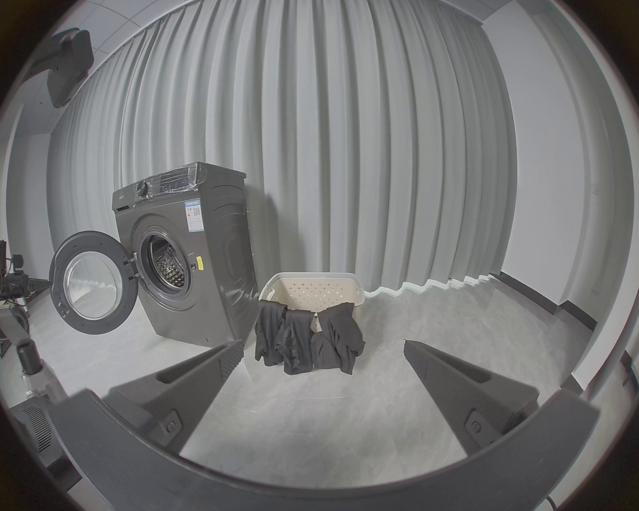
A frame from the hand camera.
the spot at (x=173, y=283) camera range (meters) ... 0.713
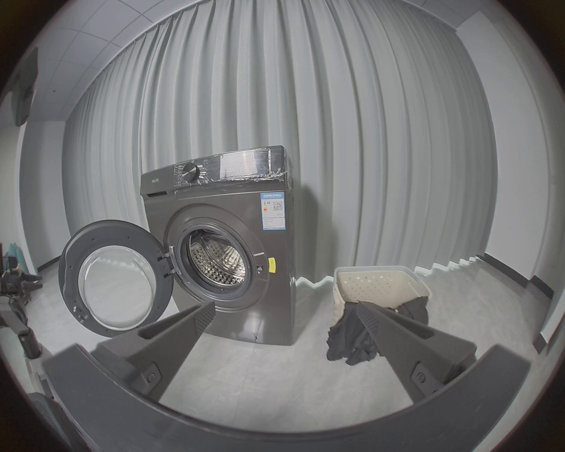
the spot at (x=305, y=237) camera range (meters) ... 1.059
